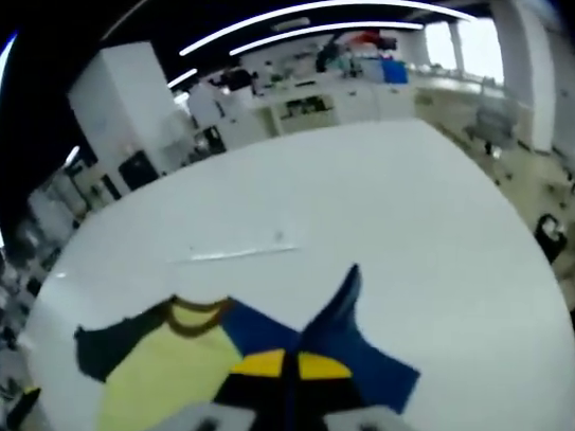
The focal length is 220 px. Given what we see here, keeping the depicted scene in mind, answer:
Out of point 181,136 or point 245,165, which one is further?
point 181,136

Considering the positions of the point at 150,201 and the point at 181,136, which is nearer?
the point at 150,201

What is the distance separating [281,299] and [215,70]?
20.675 feet

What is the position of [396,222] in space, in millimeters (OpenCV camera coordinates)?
(182, 8, 341)

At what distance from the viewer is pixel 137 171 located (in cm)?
213.3

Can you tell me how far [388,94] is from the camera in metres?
1.73

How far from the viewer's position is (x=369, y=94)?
5.833ft

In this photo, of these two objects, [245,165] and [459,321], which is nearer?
[459,321]

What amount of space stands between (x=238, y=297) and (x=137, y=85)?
3.05m

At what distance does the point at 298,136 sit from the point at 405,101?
5.313 ft

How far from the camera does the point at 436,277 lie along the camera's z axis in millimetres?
240

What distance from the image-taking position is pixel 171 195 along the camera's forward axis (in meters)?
0.78

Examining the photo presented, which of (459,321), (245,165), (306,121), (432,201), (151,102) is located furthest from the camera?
(306,121)

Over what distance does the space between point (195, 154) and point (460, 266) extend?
116.52 inches

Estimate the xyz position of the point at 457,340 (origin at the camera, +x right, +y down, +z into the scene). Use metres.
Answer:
(0.197, 0.132, 0.167)

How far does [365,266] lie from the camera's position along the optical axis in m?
0.29

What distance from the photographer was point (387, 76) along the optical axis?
5.908ft

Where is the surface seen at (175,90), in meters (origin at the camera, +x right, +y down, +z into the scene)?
(-2.933, -3.485, 4.750)

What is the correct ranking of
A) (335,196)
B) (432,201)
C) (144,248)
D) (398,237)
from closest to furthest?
(398,237) < (432,201) < (335,196) < (144,248)

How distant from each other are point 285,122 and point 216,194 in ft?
13.80

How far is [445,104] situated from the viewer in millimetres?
1945

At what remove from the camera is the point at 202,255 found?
1.369ft

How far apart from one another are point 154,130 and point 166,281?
2.67m
